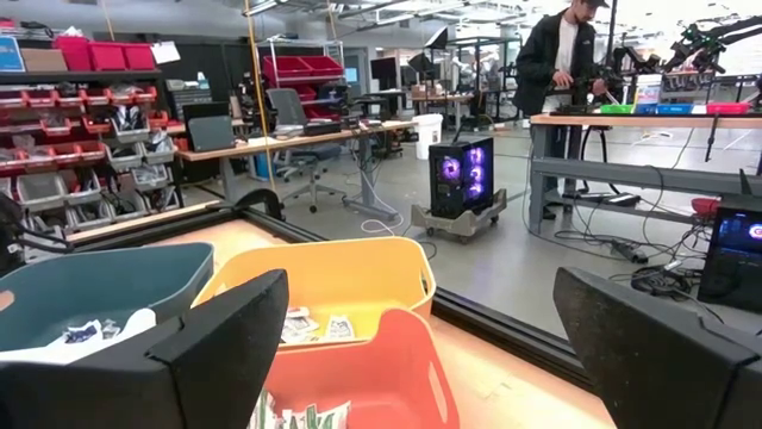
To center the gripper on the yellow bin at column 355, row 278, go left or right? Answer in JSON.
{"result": "left"}
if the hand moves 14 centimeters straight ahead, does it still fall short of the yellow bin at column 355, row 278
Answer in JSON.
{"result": true}
